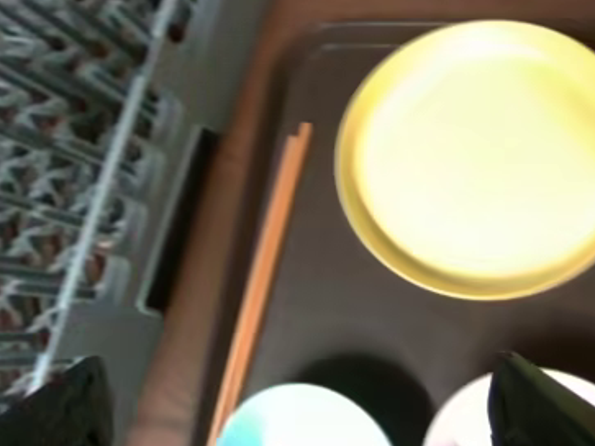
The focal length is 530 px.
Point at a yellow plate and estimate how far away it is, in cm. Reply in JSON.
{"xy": [494, 145], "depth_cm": 35.6}
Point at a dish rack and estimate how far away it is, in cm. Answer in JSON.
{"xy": [53, 28], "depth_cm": 52.2}
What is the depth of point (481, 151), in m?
0.359
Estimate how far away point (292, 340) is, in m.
0.378
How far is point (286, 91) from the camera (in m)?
0.425
